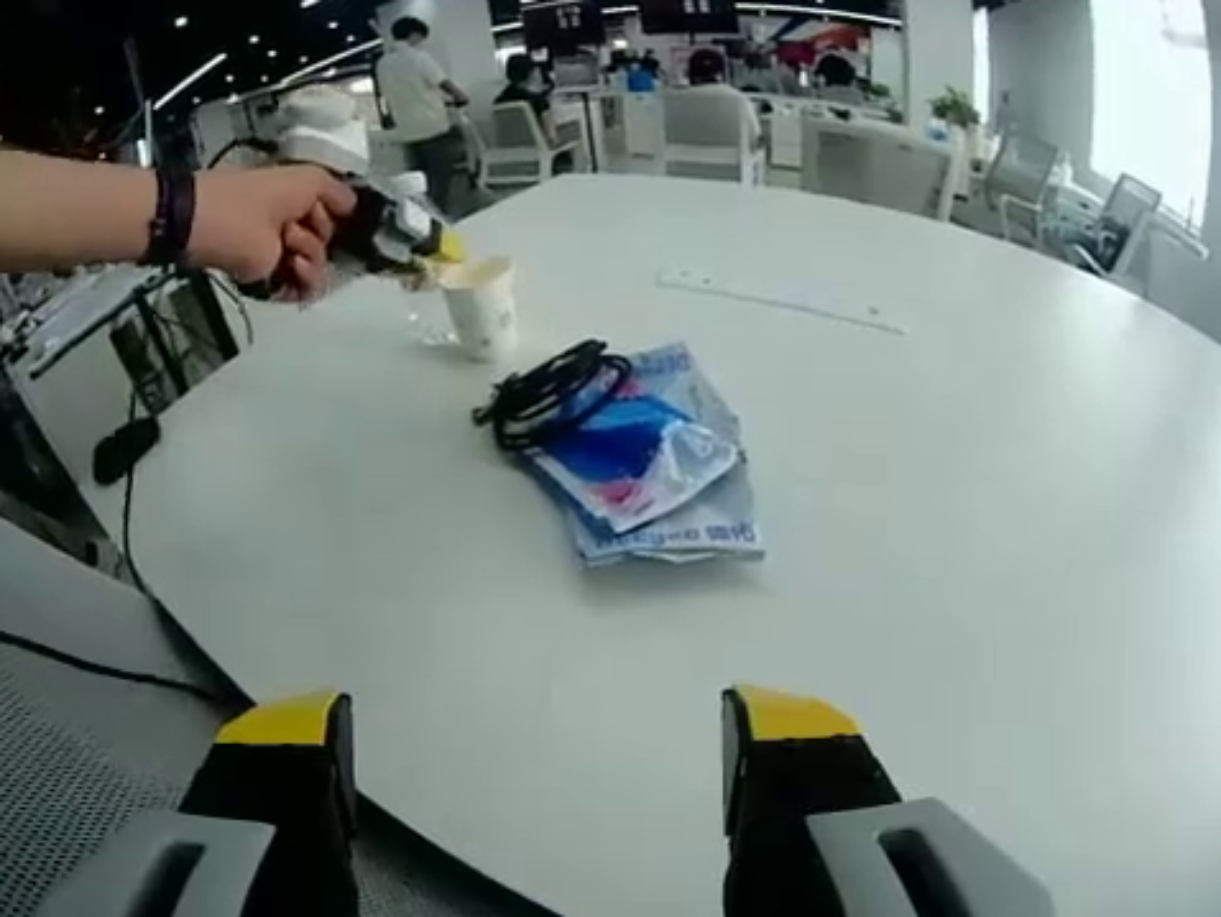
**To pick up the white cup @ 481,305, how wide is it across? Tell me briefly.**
About 5.9 cm, judging by the image.

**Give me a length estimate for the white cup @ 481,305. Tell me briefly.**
My estimate is 9.0 cm.

